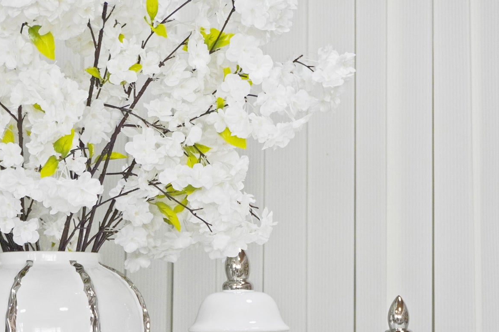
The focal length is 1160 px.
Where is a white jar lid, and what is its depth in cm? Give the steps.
Pixel: (238, 306)
Endpoints: (200, 308), (275, 304)
Size in the image = sqrt((275 - 200)^2 + (308 - 304)^2) = 75 px
True size: about 9.8 cm
Depth = focal length * true size / size in the image = 1160 * 9.8 / 75 = 151.6 cm
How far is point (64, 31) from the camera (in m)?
1.386
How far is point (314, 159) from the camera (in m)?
1.796
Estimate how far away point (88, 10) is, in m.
1.369
